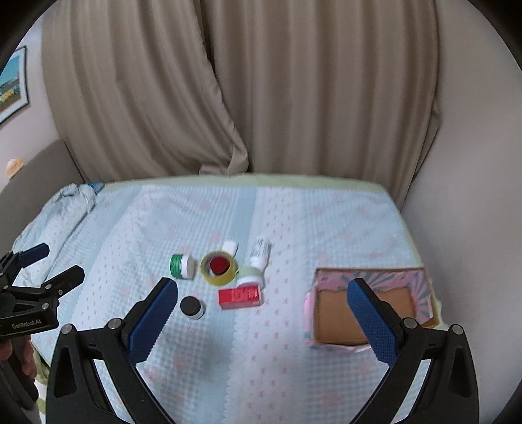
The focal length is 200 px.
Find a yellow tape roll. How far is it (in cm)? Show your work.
Pixel: (216, 280)
Edges: (203, 276), (235, 259)
Apparent span = √((235 − 203)² + (276 − 259)²) = 36 px
Physical span ≈ 10.0 cm
Depth = focal length × physical span / apparent span = 200 × 10.0 / 36 = 55.6 cm
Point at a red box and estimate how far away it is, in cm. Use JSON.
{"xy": [245, 296], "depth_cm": 46.7}
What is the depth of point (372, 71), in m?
0.54
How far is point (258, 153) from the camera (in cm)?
87.0
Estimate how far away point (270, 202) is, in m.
0.75
